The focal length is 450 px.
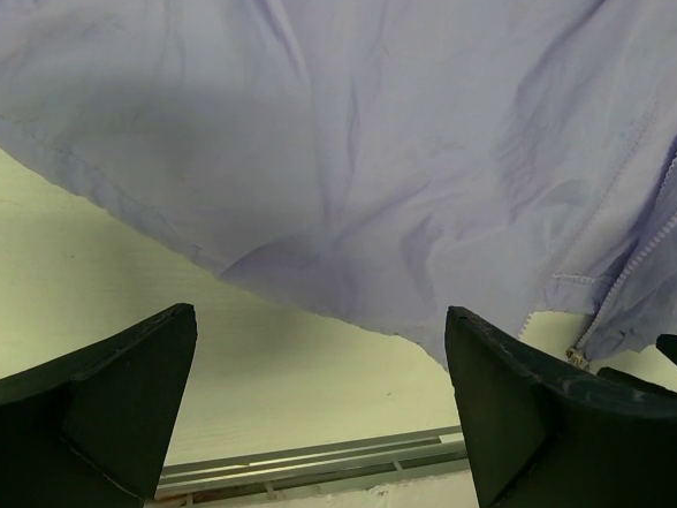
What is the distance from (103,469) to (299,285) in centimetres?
14.2

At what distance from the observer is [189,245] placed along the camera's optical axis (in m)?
0.20

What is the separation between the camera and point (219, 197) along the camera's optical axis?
0.20 meters

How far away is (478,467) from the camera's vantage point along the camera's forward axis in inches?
4.49

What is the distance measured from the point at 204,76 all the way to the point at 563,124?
0.575ft

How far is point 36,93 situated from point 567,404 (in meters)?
0.19

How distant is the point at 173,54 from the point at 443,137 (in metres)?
0.12

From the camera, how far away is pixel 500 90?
8.39 inches

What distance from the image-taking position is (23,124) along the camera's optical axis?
6.48 inches

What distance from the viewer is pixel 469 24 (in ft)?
0.65

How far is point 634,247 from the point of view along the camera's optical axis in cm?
28.8

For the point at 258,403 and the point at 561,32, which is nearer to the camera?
the point at 561,32

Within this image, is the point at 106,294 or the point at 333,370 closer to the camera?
the point at 106,294

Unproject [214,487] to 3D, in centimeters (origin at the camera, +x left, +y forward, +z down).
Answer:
(7.6, 27.3, 14.4)

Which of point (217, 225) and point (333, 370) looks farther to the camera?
point (333, 370)

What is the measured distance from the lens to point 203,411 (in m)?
0.24

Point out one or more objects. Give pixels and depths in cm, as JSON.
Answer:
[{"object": "bench", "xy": [77, 272], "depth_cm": 19.3}, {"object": "jacket", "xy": [355, 134], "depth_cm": 20.3}]

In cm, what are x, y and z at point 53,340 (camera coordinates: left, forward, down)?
(13.1, 20.3, 4.0)
